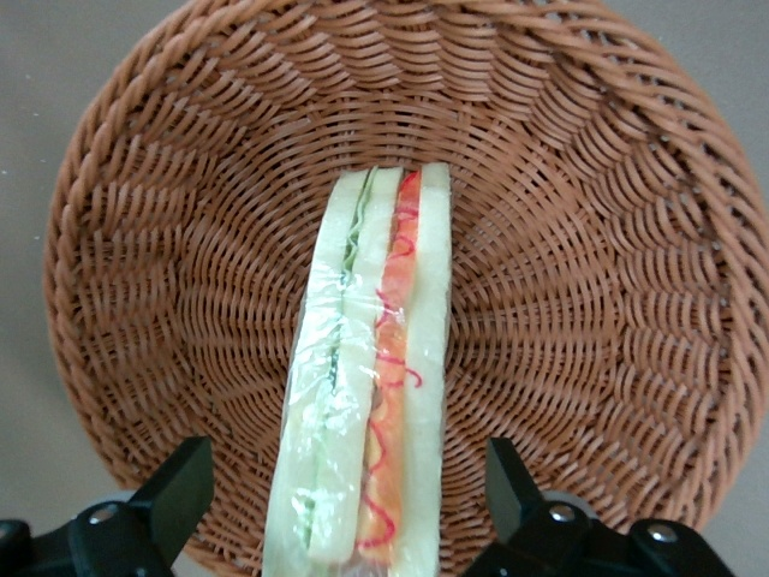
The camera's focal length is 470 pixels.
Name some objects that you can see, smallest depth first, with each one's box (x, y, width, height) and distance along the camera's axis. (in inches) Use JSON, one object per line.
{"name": "wrapped sandwich", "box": [263, 163, 188, 414], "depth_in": 5.1}
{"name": "brown wicker basket", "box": [44, 0, 725, 575], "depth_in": 8.1}

